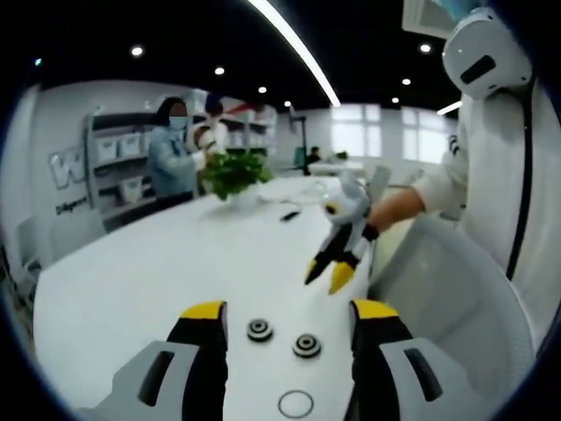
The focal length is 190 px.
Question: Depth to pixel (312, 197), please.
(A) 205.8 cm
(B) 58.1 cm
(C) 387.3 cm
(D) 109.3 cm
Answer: D

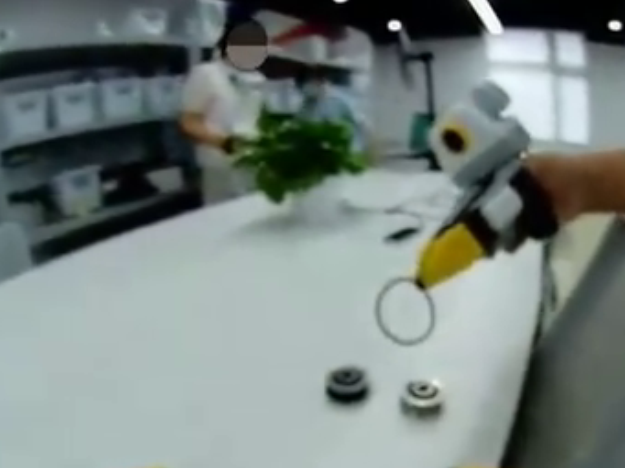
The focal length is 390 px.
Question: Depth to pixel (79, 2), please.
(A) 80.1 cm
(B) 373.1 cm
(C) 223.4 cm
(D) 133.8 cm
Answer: C

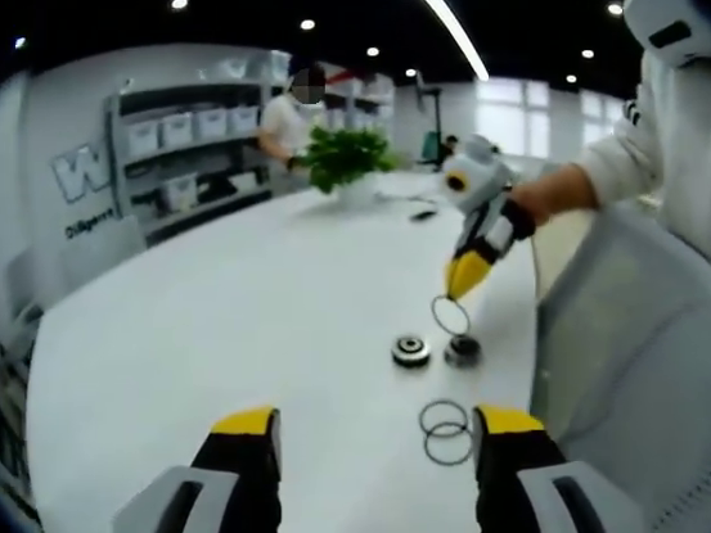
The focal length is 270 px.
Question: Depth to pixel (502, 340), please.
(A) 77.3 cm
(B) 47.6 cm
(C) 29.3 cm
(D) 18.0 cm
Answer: C

